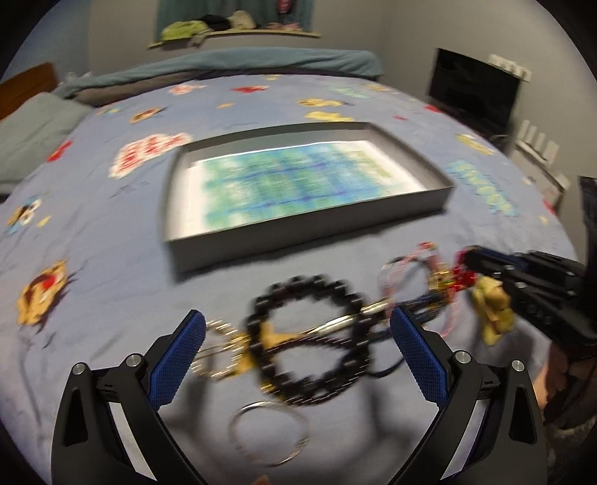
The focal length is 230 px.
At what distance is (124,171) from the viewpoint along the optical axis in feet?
0.877

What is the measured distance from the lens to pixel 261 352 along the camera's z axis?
0.418ft

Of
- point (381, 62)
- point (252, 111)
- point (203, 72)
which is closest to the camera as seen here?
point (252, 111)

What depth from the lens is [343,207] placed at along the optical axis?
17.2cm

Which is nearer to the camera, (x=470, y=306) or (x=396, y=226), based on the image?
(x=470, y=306)

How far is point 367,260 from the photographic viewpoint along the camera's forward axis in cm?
18.3

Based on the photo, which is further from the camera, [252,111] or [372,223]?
[252,111]

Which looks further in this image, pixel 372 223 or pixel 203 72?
pixel 203 72

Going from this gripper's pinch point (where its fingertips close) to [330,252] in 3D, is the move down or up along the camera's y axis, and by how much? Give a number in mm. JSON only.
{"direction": "up", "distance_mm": 30}

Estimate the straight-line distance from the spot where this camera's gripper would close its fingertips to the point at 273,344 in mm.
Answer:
35

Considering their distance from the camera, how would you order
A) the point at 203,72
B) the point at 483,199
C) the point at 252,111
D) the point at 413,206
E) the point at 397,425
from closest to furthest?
the point at 397,425
the point at 413,206
the point at 483,199
the point at 252,111
the point at 203,72

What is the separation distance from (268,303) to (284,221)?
0.058m

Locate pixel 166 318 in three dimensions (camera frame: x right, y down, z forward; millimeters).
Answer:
(-95, 51, 139)

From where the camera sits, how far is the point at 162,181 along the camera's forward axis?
0.251 m

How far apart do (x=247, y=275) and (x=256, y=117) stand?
0.373m

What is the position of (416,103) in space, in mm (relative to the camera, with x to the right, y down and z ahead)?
(474, -571, 700)

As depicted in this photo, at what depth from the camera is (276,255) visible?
18.1cm

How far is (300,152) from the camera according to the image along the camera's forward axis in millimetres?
303

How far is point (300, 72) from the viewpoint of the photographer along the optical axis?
0.905 metres

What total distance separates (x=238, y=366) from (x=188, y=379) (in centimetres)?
3.5

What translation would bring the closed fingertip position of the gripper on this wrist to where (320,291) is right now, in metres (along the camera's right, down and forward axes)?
(0.016, -0.003, 0.028)

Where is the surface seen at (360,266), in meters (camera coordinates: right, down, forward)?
(0.049, 0.016, 0.179)

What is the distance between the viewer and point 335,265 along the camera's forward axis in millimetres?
179

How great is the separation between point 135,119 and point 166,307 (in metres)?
0.623

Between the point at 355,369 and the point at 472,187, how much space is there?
13.76 inches

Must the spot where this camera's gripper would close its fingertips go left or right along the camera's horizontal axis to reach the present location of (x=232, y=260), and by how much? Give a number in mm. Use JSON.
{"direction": "left", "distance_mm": 51}

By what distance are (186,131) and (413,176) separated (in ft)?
1.310
